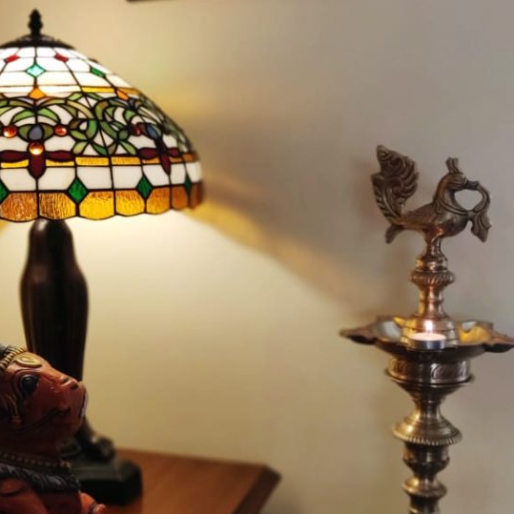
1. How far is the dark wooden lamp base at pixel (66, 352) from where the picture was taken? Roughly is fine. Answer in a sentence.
The range from the camera to the dark wooden lamp base at pixel (66, 352) is 1.3 metres.
